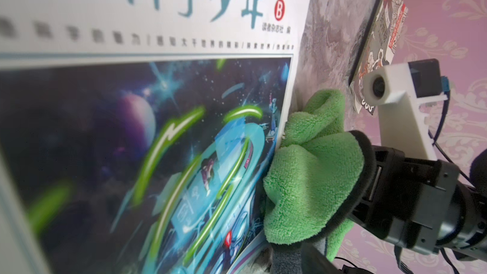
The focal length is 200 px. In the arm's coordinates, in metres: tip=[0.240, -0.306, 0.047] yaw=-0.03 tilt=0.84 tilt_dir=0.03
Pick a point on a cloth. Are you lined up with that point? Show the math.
Cloth: at (313, 183)
Going straight down, the gripper lands at: (177, 220)
Error right in the picture: about 0.098 m
Error up in the picture: about -0.007 m, ignoring height (the point only appears above the landing spot because of the viewpoint)
Picture right, in the arm's axes = (cos(yaw), sin(yaw)) = (cos(-0.03), sin(-0.03)) = (1.000, -0.030)
Picture up, in the arm's axes = (-sin(yaw), cos(yaw)) = (0.030, 1.000)
Move = error right * picture right + error up * picture up = 0.098 * (1.000, -0.030) + (-0.007) * (0.030, 1.000) = (0.098, -0.010) m
New position = tip + move = (0.240, -0.306) + (0.098, -0.010) = (0.338, -0.316) m
Length of the move = sqrt(0.098^2 + (-0.010)^2) = 0.099 m
Lined up (within 0.02 m)? 0.099 >= 0.02, so no
